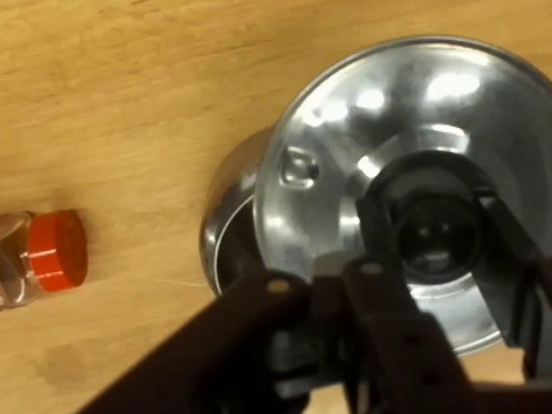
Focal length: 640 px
15 millimeters of clearance, enough for the lid seen at (54,237)?
(a) Yes
(b) No
=> (b)
what depth is the lid seen at (54,237) at
(a) 99 millimeters
(b) 54 millimeters
(c) 182 millimeters
(d) 335 millimeters
=> (d)
